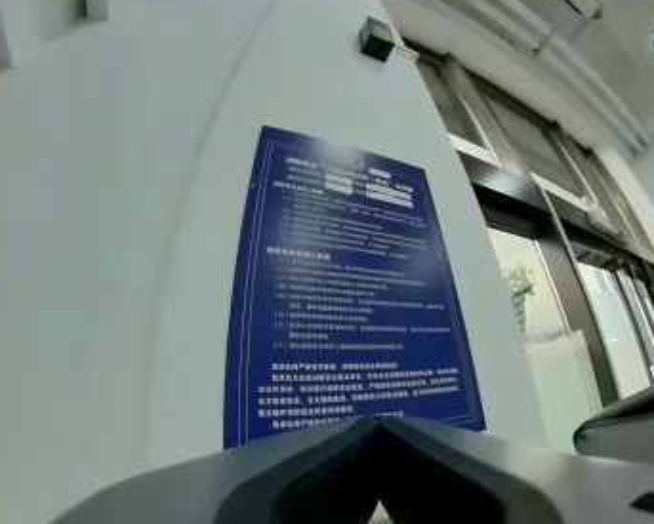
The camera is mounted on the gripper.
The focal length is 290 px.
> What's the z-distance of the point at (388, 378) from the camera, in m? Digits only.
0.29
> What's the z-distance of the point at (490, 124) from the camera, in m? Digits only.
1.64
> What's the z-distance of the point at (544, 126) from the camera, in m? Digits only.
2.79
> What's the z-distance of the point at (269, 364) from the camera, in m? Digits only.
0.27
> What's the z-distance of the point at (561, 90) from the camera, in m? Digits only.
2.50
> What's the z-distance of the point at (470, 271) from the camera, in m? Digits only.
0.42
